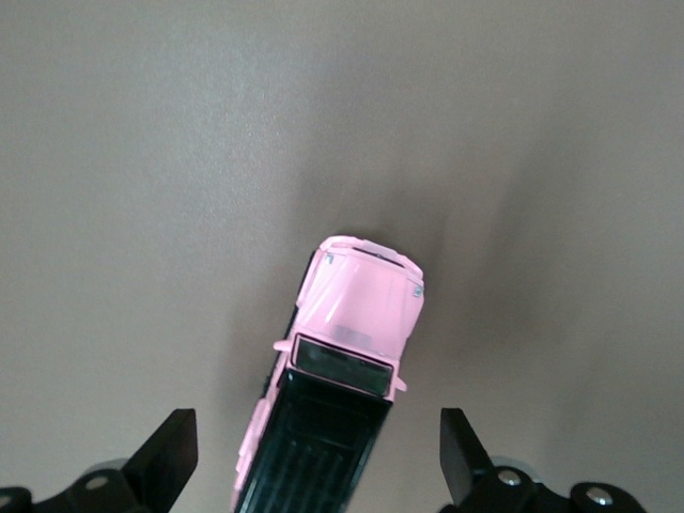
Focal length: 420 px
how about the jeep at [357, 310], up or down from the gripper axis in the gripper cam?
Up
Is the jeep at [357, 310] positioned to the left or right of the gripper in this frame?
Right
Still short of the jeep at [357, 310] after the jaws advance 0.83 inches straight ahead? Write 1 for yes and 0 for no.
0
